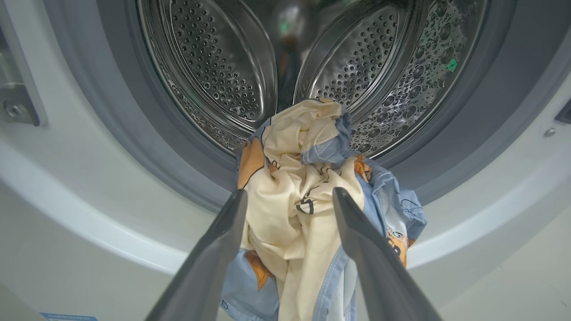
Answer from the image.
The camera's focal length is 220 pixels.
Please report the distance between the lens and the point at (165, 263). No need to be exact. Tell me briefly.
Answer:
Approximately 17 cm.
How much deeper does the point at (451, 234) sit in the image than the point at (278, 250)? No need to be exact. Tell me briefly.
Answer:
6 cm, approximately.
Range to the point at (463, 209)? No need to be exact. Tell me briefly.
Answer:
About 20 cm.
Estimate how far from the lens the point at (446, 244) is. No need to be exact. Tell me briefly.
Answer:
Estimated at 22 cm.
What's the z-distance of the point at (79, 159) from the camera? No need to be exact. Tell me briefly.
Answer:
Around 14 cm.
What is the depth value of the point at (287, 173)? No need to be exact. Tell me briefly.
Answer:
The camera is 16 cm from the point at (287, 173).
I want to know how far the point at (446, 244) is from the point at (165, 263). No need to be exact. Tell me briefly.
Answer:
Straight line: 26 cm.
